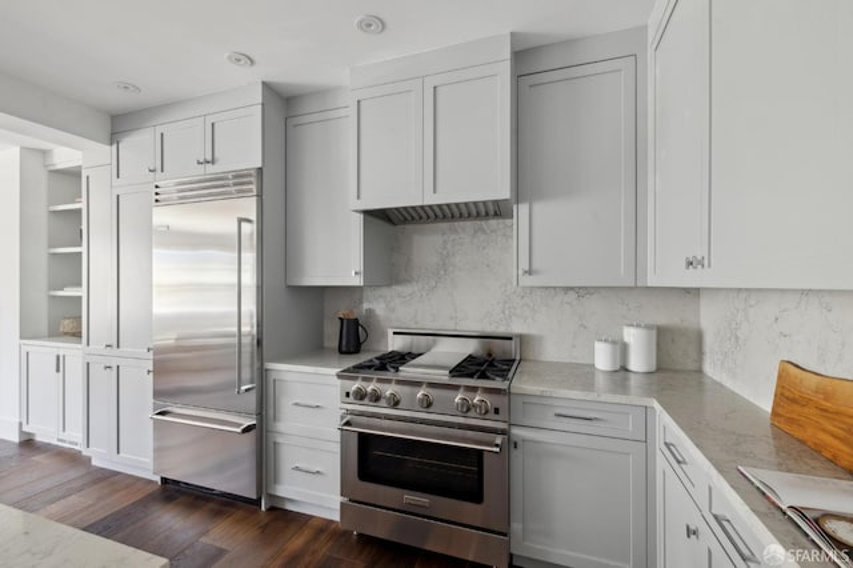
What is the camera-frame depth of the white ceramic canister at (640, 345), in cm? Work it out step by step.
Edges: (640, 324), (640, 373)
Actual size parallel to the image plane ≈ 25.9 cm
Size in pixels = 373 − 324 = 49 px
Focal length ≈ 380 px
Depth = focal length × actual size / size in pixels = 380 × 25.9 / 49 = 200.9 cm
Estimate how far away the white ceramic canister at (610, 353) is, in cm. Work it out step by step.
Edges: (607, 339), (607, 371)
Actual size parallel to the image plane ≈ 17.7 cm
Size in pixels = 371 − 339 = 32 px
Depth = focal length × actual size / size in pixels = 380 × 17.7 / 32 = 210.2 cm
